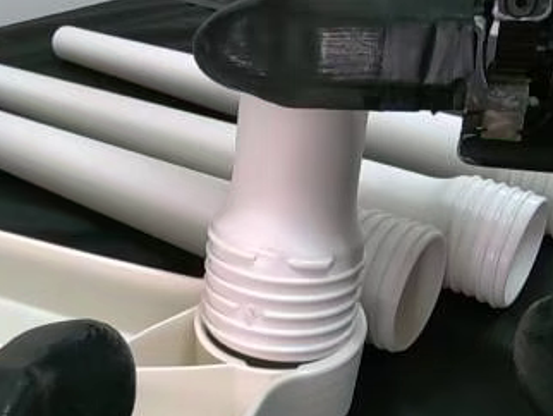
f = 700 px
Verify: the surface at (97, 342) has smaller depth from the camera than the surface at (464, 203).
yes
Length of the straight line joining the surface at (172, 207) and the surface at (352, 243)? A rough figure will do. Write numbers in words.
four inches
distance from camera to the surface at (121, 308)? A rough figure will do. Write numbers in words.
ten inches
